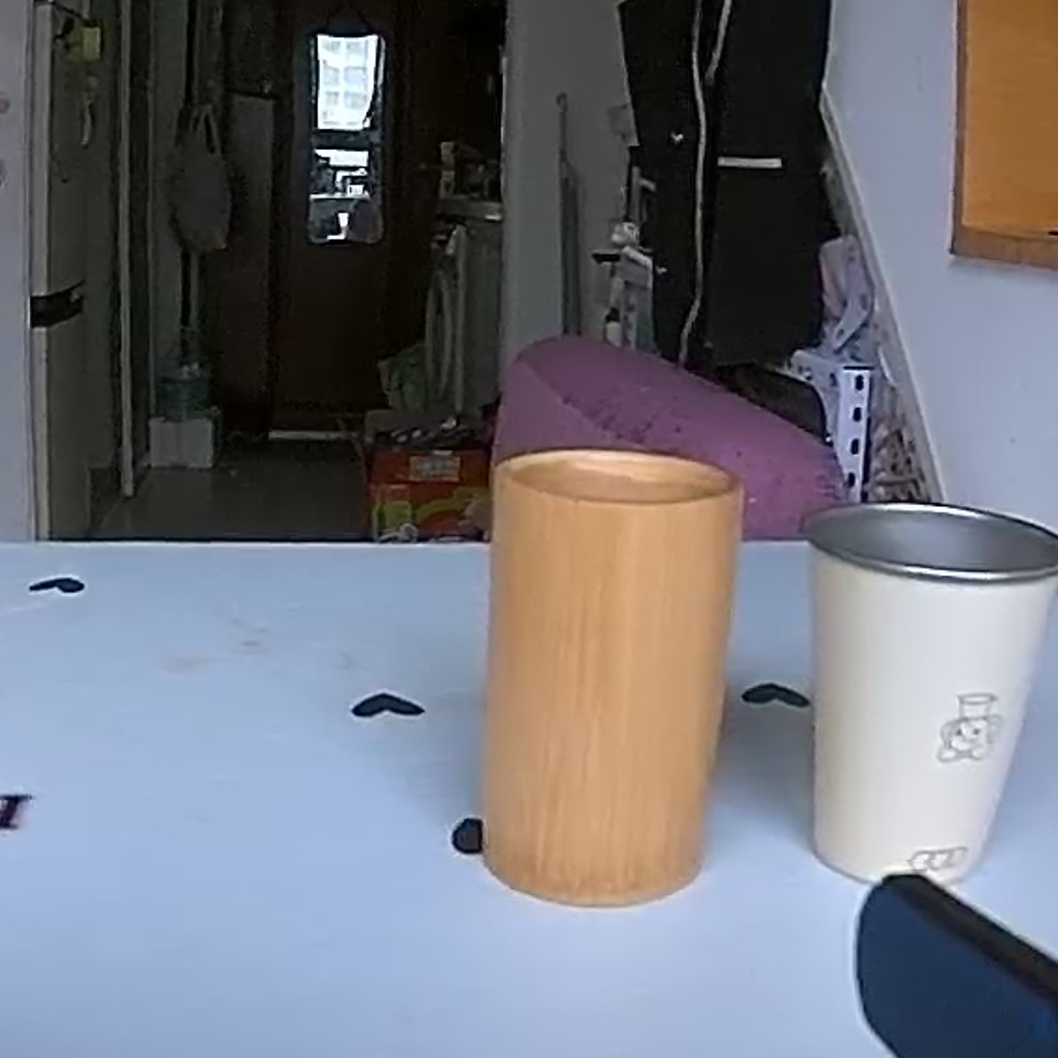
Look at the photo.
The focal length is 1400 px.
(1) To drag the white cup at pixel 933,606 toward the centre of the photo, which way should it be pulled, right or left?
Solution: left
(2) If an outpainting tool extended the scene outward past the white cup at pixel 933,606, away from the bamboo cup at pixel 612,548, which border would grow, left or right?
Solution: right
